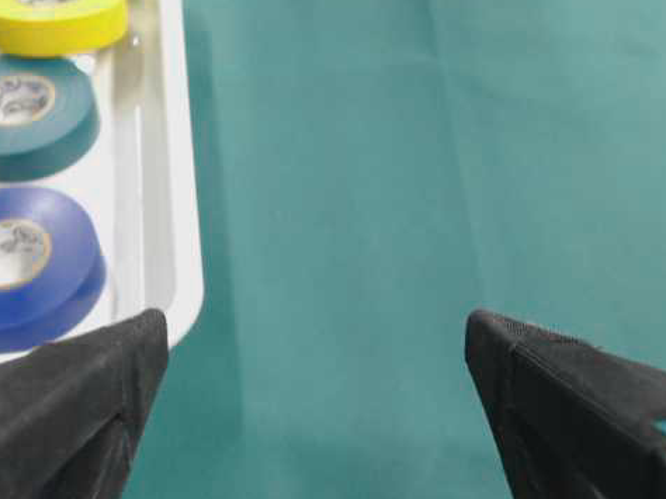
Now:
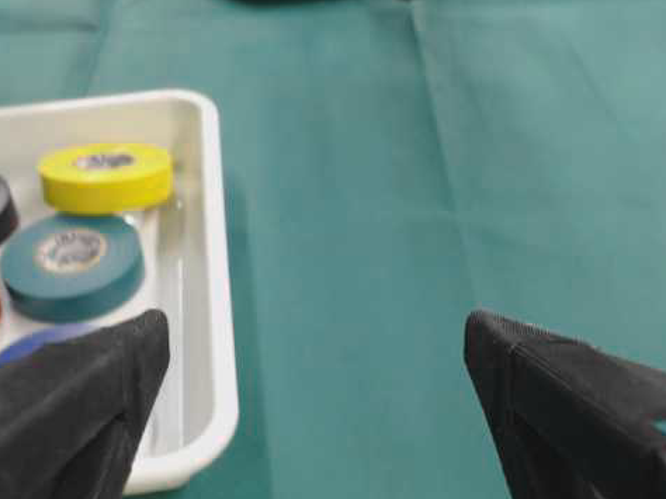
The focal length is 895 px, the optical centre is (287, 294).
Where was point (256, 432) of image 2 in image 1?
[222, 303]
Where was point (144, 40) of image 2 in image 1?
out of view
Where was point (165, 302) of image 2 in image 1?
[121, 155]
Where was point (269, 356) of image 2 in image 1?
[236, 219]
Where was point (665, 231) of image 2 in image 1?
[663, 81]
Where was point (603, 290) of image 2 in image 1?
[594, 148]
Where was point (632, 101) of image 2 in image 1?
out of view
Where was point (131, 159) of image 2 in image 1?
out of view
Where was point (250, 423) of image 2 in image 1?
[216, 299]
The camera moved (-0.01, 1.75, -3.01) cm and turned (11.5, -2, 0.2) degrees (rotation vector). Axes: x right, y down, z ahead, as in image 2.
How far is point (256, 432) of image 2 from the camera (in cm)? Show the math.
Match in image 1: (222, 303)
Lens distortion: small
With the camera's turn undone = (222, 303) rotated by (-11.5, 2, -0.2) degrees = (253, 485)
Parallax in y = 485 − 432 = 53 px
Pixels from centre = 485 − 294 = 191 px
Depth = (focal length × move down − pixels from centre × move ahead) / parallax = (895 × 1.75 − 191 × (-3.01)) / 53 = (1566.25 − (-574.91)) / 53 = 2141.16 / 53 = 40.4 cm
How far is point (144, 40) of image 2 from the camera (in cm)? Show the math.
Match in image 1: out of view, so can't triangulate
Depth ≈ 70.6 cm
